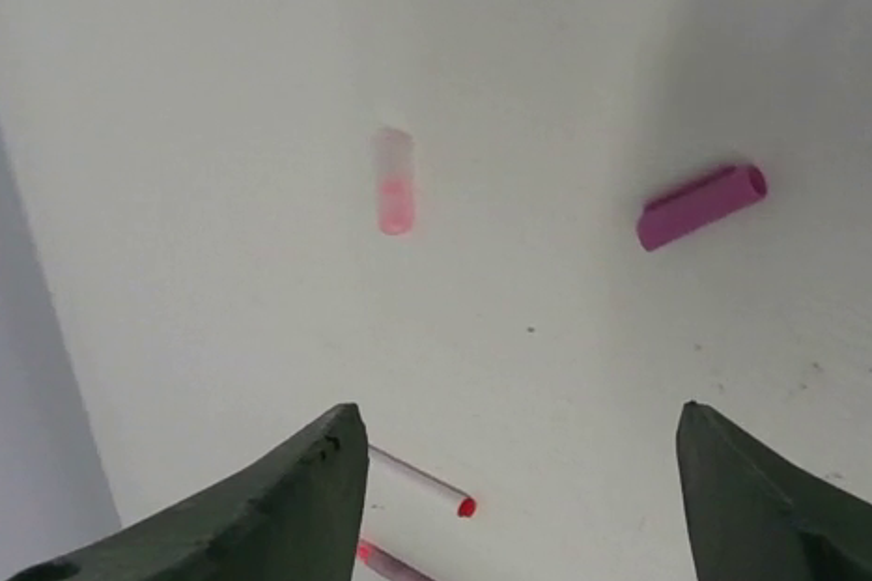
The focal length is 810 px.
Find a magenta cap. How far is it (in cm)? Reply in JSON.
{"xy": [732, 185], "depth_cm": 23.3}
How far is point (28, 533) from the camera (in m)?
0.652
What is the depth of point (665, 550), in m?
0.331
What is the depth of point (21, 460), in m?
0.612
